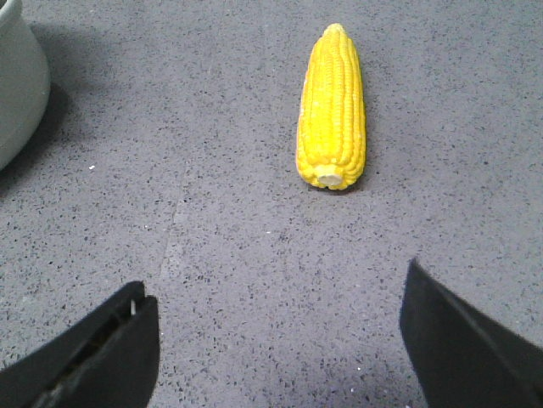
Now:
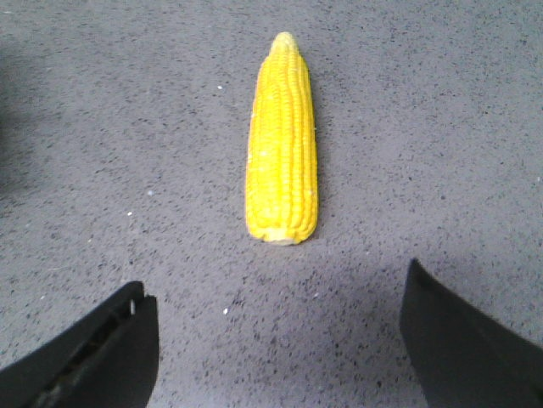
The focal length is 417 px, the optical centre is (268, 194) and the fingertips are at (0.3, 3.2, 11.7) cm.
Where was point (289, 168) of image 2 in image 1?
[341, 113]
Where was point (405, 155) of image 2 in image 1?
[448, 127]
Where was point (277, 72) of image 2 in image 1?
[329, 46]
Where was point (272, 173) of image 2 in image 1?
[324, 117]
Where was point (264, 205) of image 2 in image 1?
[315, 141]
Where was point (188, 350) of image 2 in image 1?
[235, 275]
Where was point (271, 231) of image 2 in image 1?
[320, 169]
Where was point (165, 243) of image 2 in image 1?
[218, 187]
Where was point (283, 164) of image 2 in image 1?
[335, 110]
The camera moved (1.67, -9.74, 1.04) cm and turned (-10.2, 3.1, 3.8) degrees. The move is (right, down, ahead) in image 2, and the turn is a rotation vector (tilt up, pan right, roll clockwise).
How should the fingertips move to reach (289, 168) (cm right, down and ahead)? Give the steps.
Match in image 1: (341, 113)
Lens distortion: small
Corrected for the turn = (341, 113) rotated by (10.2, -3.1, -3.8) degrees = (313, 29)
Parallax in y = 29 - 168 = -139 px
Pixels from centre = 29 - 194 = -165 px
Depth = (focal length × move down - pixels from centre × move ahead) / parallax = (417 × (-9.74) - (-165) × 1.04) / (-139) = (-4061.58 - (-171.6)) / (-139) = -3889.98 / (-139) = 28.0 cm
Right of the camera = (x - centre x) × depth / focal length = (289 - 268) × 28.0 / 417 = 1.4 cm
Down from the camera = (y - centre y) × depth / focal length = (168 - 194) × 28.0 / 417 = -1.7 cm
From the fingertips = (right, down, depth) - fingertips = (1.4, -1.7, 28.0) - (0.3, 3.2, 11.7) = (1.1, -4.9, 16.3) cm
Between the fingers? no
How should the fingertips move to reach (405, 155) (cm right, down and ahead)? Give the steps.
Match in image 1: (448, 127)
Lens distortion: small
Corrected for the turn = (448, 127) rotated by (10.2, -3.1, -3.8) degrees = (422, 39)
Parallax in y = 39 - 155 = -116 px
Pixels from centre = 39 - 194 = -155 px
Depth = (focal length × move down - pixels from centre × move ahead) / parallax = (417 × (-9.74) - (-155) × 1.04) / (-116) = (-4061.58 - (-161.2)) / (-116) = -3900.38 / (-116) = 33.6 cm
Right of the camera = (x - centre x) × depth / focal length = (405 - 268) × 33.6 / 417 = 11.0 cm
Down from the camera = (y - centre y) × depth / focal length = (155 - 194) × 33.6 / 417 = -3.1 cm
From the fingertips = (right, down, depth) - fingertips = (11.0, -3.1, 33.6) - (0.3, 3.2, 11.7) = (10.7, -6.3, 21.9) cm
Between the fingers? no
